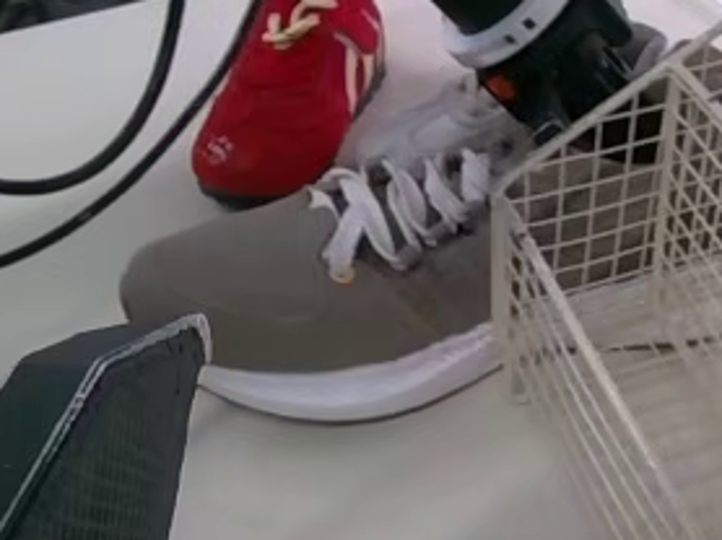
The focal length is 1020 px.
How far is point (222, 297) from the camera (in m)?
0.379
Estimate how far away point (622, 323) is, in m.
0.409
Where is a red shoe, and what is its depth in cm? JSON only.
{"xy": [289, 99], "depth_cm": 49.9}
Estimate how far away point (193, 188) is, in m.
0.518
